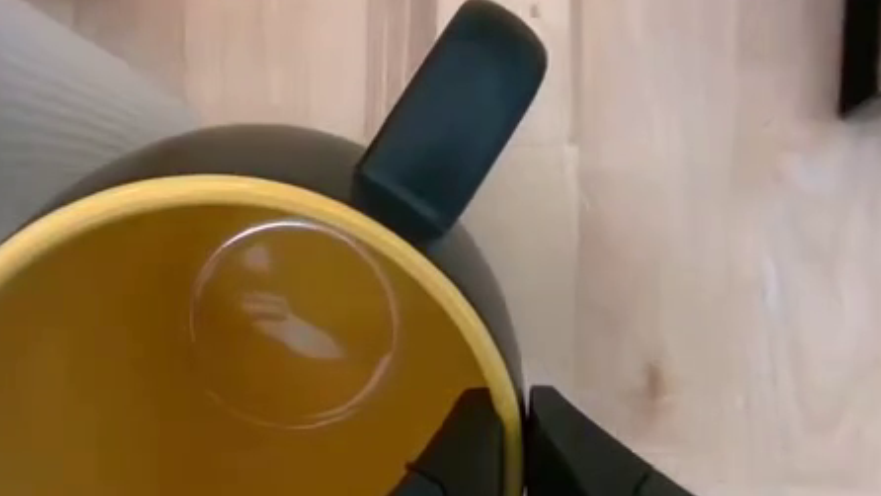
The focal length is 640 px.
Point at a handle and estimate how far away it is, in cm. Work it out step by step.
Location: (463, 105)
Endpoints: (405, 92), (498, 152)
Size in the image = sqrt((498 - 405)**2 + (152 - 92)**2) = 111 px
Physical size ~ 1.8 cm
Distance from the camera = focal length * physical size / size in the image = 640 * 1.8 / 111 = 10.4 cm
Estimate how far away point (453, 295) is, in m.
0.088
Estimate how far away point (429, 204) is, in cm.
10.0
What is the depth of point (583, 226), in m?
0.208
